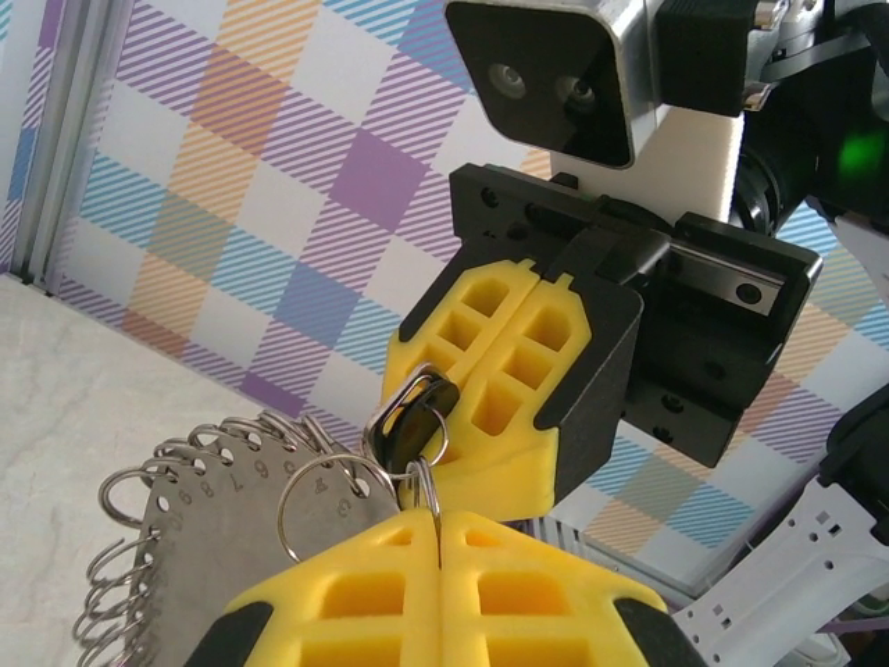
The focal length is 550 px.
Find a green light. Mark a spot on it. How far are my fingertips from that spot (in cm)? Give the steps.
Where the fingertips would meet: at (441, 541), depth: about 9.3 cm
Green light: at (863, 152), depth: about 19.0 cm
Ahead = object depth - fingertip depth = 19.0 - 9.3 = 9.7 cm
Right of the fingertips: about 14.9 cm
Down from the fingertips: about -10.0 cm
Total distance = sqrt(ahead^2 + right^2 + down^2) = sqrt(9.7^2 + 14.9^2 + (-10.0)^2) = 20.4 cm
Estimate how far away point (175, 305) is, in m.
0.708
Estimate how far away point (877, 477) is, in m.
0.342
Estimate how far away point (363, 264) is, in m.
0.665
